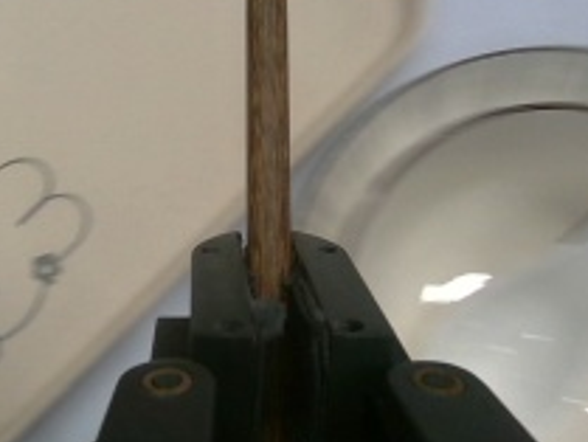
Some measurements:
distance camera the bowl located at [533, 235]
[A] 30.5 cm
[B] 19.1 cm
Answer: B
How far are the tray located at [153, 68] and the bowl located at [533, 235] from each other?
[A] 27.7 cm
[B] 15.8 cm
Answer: B
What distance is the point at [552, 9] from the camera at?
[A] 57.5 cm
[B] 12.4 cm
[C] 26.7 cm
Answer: C
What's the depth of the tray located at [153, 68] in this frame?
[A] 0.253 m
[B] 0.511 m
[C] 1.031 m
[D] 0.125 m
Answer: A
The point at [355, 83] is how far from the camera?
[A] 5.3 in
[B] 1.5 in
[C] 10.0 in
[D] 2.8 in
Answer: C
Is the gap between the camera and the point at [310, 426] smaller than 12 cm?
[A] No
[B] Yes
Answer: B
